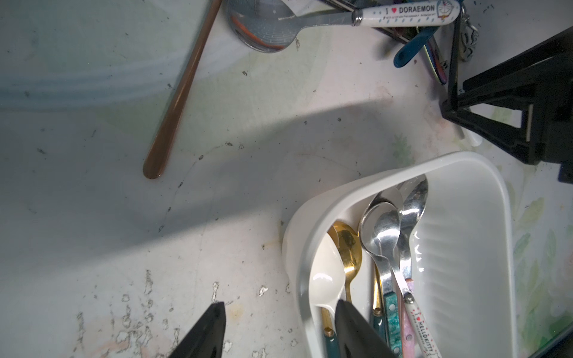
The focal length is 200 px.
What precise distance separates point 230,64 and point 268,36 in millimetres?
33

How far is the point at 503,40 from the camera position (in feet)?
0.698

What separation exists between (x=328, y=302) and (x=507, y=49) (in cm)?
31.0

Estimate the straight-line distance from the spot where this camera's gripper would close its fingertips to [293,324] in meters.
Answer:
0.099

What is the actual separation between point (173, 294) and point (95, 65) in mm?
145

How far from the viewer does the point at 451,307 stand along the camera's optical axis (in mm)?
202

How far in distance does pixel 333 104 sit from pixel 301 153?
0.046 metres

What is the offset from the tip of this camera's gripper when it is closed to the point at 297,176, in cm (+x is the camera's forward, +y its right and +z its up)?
(6.5, 1.2, 5.7)

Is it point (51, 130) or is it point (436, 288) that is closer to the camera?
point (51, 130)

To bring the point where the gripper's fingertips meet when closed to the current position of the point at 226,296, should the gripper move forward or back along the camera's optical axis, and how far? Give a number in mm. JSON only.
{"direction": "forward", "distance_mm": 58}

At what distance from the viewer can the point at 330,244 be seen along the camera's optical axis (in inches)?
6.00

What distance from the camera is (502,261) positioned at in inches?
6.59

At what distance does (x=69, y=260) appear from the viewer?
0.124 meters

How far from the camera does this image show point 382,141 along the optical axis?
0.592 ft

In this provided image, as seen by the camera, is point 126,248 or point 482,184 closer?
point 126,248

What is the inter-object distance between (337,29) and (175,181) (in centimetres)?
16.3

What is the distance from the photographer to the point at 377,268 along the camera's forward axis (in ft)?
0.603

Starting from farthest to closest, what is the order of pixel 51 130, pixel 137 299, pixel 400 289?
pixel 400 289, pixel 137 299, pixel 51 130

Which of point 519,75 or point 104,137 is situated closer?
point 104,137

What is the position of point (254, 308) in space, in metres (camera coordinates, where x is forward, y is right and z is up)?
(0.161, -0.022, -0.092)

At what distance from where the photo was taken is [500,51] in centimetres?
21.3

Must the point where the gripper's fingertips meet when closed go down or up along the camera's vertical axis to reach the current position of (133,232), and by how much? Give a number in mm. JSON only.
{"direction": "up", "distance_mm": 22}

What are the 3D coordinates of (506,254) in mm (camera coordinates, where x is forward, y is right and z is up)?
(164, 184, -52)

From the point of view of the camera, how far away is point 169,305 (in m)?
0.143

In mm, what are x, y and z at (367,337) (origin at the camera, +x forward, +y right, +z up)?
(67, 29, -48)

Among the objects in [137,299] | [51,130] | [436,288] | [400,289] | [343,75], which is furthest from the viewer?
[436,288]
